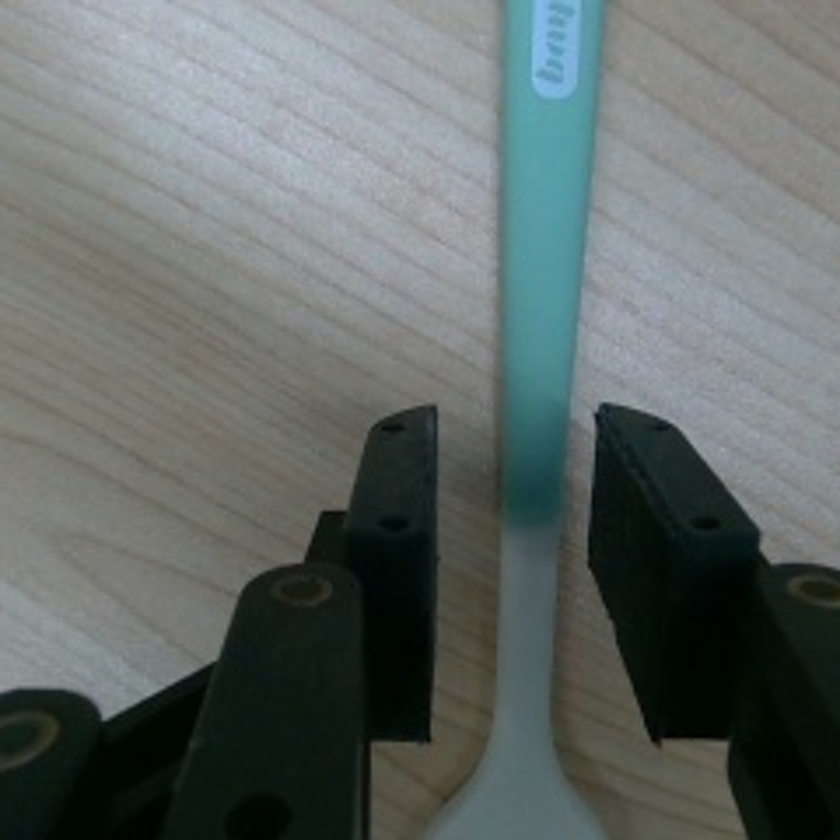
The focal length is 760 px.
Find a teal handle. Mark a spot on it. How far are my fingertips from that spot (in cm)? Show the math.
Where the fingertips would meet: pixel (513, 463), depth ≈ 11.2 cm
Teal handle: pixel (544, 253), depth ≈ 11.7 cm
Forward = object depth − fingertip depth = 11.7 − 11.2 = 0.5 cm
Right of the fingertips ≈ 0.5 cm
Down from the fingertips ≈ -3.2 cm
Straight-line distance = √(forward² + right² + down²) = √(0.5² + 0.5² + (-3.2)²) = 3.3 cm
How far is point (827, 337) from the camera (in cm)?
12.4
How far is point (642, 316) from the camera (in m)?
0.12
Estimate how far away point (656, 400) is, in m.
0.12
